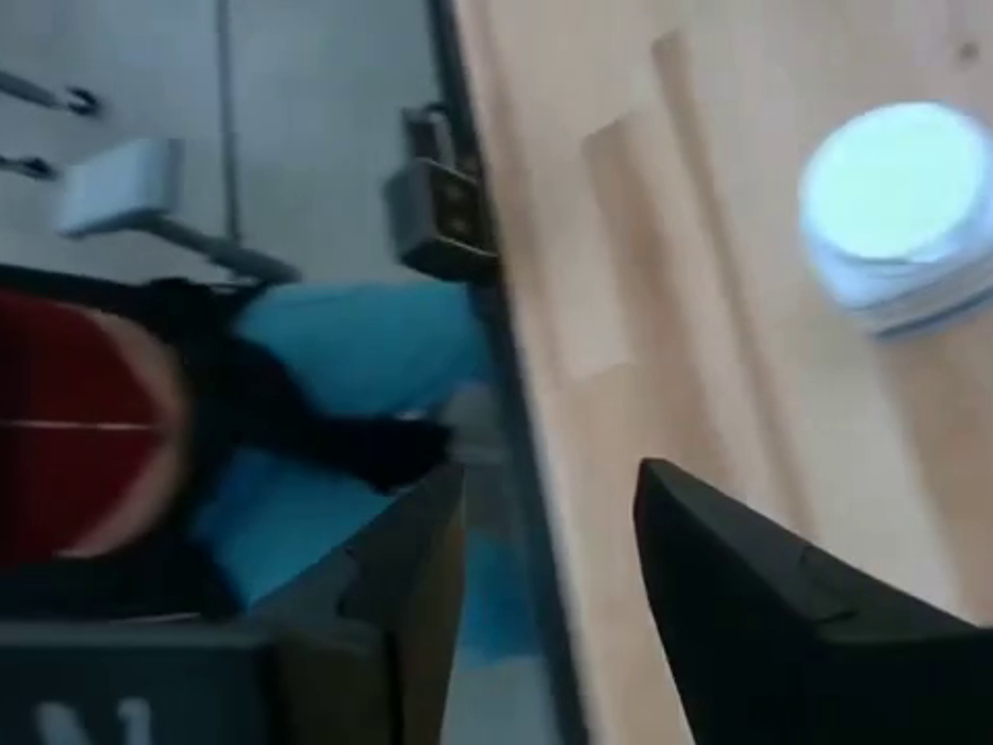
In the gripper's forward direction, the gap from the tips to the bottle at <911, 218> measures 62 millimeters.
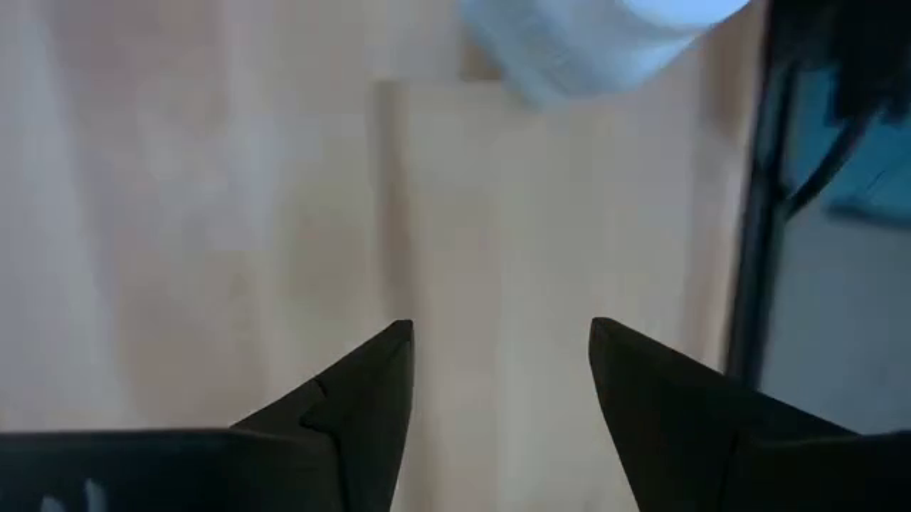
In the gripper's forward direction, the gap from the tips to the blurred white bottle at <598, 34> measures 8 millimeters.
